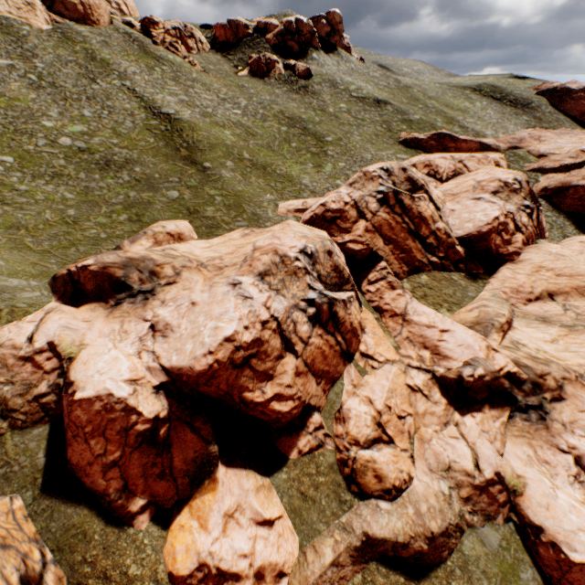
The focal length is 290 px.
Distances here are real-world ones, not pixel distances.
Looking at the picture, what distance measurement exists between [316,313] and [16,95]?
42.5 m

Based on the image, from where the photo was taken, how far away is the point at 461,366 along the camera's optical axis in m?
20.9

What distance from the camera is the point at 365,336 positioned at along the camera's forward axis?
2314 centimetres

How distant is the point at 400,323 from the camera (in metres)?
24.3

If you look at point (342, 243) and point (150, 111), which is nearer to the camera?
point (342, 243)

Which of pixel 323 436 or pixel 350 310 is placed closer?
pixel 323 436

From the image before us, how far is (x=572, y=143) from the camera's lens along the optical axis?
52.1m

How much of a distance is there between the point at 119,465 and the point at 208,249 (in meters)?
15.8

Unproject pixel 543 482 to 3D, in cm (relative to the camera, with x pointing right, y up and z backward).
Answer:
(1457, -1101, -1698)

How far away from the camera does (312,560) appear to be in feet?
46.5

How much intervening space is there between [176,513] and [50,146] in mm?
35945

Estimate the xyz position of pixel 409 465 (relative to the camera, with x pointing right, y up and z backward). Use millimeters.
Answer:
(7052, -10400, -17562)

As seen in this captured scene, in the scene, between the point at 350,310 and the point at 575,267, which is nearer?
the point at 350,310

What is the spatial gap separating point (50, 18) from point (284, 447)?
68028mm

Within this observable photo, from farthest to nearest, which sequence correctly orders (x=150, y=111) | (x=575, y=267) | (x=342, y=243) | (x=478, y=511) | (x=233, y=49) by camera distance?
(x=233, y=49)
(x=150, y=111)
(x=575, y=267)
(x=342, y=243)
(x=478, y=511)

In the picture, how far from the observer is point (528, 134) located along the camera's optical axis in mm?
55906

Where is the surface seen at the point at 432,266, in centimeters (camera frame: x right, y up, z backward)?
(1418, 263, -2956)

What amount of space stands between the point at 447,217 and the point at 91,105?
45.1 metres

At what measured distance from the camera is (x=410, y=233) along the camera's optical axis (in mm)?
28688

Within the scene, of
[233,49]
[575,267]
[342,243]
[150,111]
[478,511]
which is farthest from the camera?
[233,49]

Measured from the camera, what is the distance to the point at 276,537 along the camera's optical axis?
14.3 m

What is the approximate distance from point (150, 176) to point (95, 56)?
27.2 m

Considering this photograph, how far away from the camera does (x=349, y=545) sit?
14.7m
